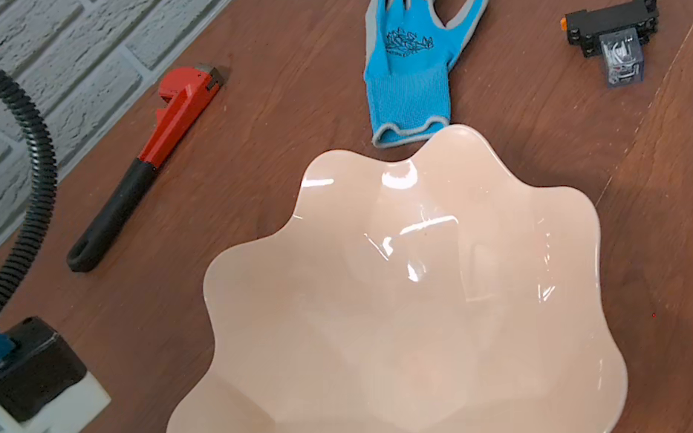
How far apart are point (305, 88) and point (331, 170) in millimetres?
191

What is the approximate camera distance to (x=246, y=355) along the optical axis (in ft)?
1.095

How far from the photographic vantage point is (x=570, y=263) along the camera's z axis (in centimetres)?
26.3

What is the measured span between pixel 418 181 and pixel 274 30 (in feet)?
1.105

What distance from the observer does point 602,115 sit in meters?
0.355

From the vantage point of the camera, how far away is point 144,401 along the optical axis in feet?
1.342

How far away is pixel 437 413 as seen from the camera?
0.295m

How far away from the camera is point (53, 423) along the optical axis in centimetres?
27.4

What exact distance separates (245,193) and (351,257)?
160 mm

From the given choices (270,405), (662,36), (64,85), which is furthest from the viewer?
(64,85)

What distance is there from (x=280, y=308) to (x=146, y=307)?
6.28 inches

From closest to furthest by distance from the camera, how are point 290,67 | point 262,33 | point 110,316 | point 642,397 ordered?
point 642,397 → point 110,316 → point 290,67 → point 262,33

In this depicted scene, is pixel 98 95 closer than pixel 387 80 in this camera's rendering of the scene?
No

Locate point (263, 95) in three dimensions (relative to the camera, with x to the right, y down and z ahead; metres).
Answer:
(-0.076, -0.113, 0.546)

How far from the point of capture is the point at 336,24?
55.9 cm

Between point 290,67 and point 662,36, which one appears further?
point 290,67

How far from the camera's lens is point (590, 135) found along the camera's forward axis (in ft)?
1.154

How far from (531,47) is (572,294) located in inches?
9.68

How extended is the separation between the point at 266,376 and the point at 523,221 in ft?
0.604

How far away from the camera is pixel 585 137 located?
352mm

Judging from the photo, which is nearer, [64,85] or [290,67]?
[290,67]

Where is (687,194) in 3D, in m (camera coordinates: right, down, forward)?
(0.227, -0.014, 0.295)

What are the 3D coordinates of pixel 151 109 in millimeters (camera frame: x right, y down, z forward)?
(-200, -107, 615)
